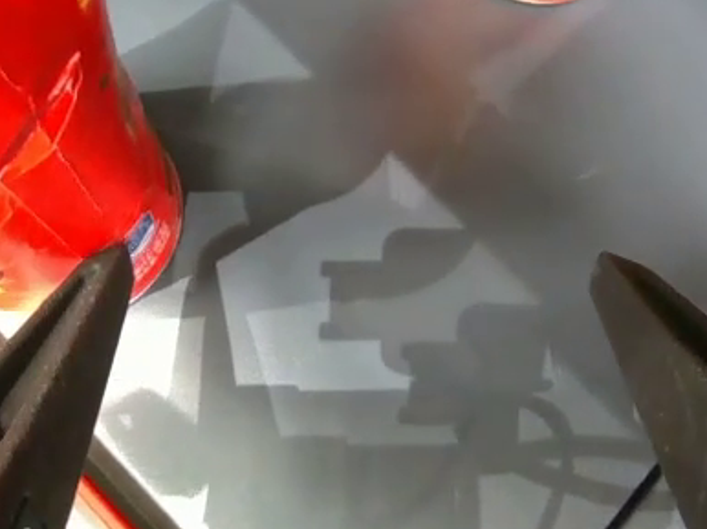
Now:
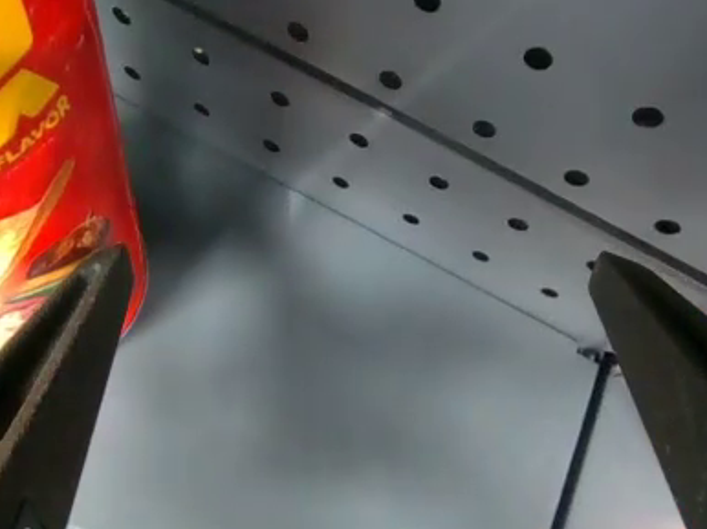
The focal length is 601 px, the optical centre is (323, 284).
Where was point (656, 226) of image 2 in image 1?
out of view
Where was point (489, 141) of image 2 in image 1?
out of view
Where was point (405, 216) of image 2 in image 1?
out of view
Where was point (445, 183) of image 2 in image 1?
out of view
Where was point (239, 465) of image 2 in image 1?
[558, 79]
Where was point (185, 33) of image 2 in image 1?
out of view
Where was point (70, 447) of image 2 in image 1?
on the gripper
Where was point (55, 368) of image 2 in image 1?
on the gripper
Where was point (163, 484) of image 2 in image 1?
[496, 69]
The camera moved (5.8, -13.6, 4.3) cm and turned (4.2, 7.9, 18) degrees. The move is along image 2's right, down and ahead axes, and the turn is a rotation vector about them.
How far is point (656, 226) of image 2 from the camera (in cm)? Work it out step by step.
Match in image 1: out of view, so can't triangulate
Depth by eye ≈ 15.1 cm
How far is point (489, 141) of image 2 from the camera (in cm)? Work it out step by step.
Match in image 1: out of view, so can't triangulate
Depth by eye ≈ 15.2 cm
